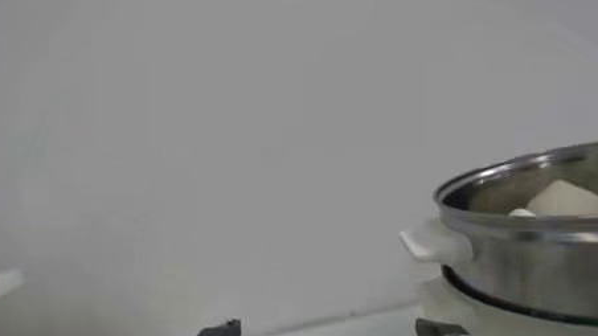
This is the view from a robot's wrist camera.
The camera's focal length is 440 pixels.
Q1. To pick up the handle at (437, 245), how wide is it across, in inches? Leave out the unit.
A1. 2

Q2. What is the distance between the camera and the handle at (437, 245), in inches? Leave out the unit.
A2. 14

